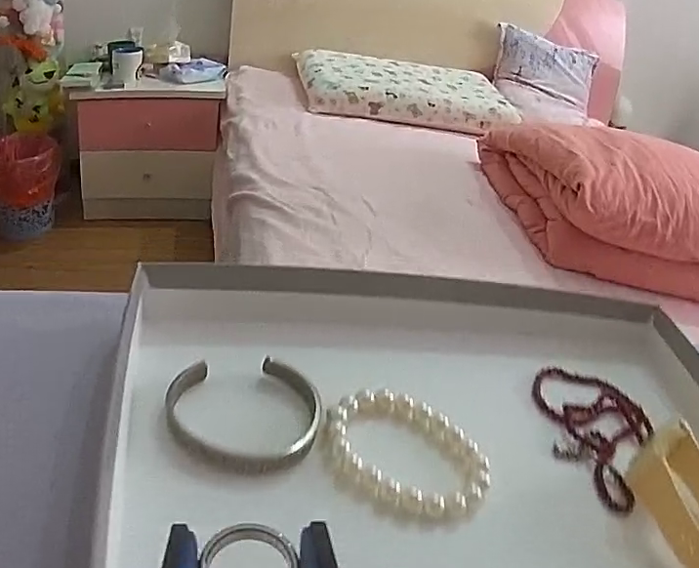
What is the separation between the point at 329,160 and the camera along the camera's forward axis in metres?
1.381

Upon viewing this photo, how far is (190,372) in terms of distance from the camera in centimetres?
25.8

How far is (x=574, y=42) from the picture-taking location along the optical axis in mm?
2077

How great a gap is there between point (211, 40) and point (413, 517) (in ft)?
6.563

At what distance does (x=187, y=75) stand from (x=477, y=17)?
1031mm

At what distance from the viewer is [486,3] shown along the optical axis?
77.27 inches

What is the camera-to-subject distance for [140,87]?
166.8 cm

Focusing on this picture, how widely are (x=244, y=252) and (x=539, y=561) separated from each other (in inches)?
34.72

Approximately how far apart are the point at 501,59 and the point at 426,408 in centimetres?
201.5

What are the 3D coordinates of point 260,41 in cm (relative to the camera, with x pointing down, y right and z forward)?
(-82.7, -26.8, 189.5)

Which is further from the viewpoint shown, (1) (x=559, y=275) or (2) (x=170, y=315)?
(1) (x=559, y=275)

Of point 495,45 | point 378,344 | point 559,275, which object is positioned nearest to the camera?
point 378,344

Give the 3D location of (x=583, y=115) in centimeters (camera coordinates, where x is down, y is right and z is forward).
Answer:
(-64.6, 87.4, 205.5)

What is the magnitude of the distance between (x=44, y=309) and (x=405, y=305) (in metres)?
0.196

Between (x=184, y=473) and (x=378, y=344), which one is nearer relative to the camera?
(x=184, y=473)

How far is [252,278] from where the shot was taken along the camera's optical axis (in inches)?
11.89

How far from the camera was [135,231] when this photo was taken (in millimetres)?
1807

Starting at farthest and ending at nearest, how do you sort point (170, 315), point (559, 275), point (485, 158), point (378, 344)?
point (485, 158) > point (559, 275) > point (378, 344) > point (170, 315)

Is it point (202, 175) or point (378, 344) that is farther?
point (202, 175)

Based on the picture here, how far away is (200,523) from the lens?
203 millimetres

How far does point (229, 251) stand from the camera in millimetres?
1183

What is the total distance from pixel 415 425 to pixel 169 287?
0.451 ft

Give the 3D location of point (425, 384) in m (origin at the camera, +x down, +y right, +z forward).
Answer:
(0.049, 0.038, 0.297)
